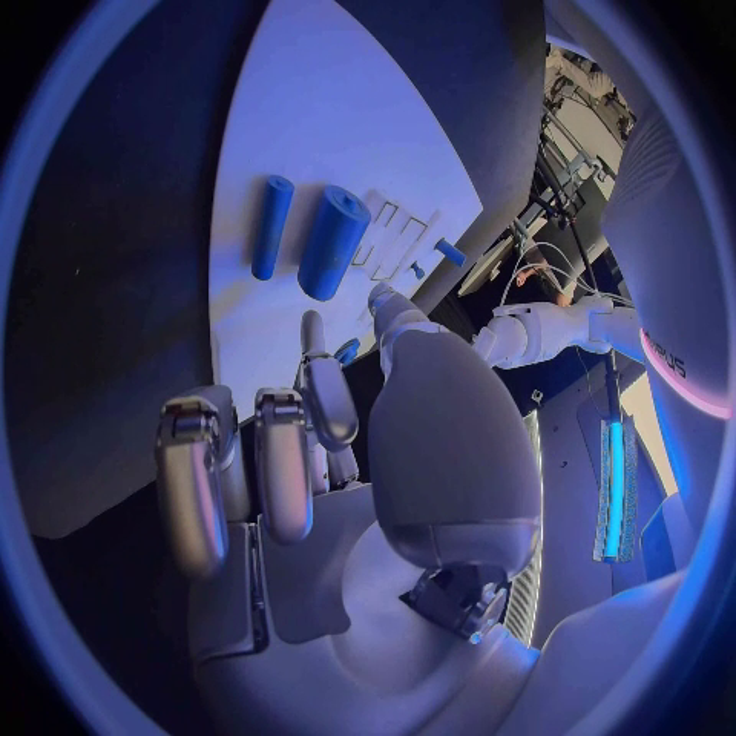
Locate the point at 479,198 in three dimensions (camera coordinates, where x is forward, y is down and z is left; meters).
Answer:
(0.252, -0.212, -0.184)

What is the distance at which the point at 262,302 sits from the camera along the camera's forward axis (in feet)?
0.508

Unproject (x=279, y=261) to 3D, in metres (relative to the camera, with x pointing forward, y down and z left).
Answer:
(0.134, -0.061, 0.058)

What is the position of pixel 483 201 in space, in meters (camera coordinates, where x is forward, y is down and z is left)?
(0.271, -0.225, -0.207)

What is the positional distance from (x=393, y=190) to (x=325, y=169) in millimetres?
72

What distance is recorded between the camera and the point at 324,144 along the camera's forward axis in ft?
0.286

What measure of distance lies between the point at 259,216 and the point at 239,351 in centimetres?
11.8

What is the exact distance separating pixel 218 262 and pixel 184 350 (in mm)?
75

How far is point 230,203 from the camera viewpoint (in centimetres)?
8.0

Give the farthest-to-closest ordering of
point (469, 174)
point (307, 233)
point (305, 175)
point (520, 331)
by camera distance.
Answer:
point (520, 331)
point (469, 174)
point (307, 233)
point (305, 175)

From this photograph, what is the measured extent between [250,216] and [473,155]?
232 mm

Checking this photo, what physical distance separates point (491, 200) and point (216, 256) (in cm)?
41.6

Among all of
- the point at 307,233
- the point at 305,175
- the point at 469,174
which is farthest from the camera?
the point at 469,174

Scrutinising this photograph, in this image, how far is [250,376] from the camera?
22.6 cm

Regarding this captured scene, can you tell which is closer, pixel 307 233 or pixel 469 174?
pixel 307 233

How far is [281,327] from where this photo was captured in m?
0.199

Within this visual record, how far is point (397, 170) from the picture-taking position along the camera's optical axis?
0.133m

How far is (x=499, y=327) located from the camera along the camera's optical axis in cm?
35.2

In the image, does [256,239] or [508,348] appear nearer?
[256,239]

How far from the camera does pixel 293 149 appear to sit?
79mm

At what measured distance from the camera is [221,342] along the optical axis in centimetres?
15.2

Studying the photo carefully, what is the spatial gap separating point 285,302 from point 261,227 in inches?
3.16

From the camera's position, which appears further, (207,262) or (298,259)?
(298,259)
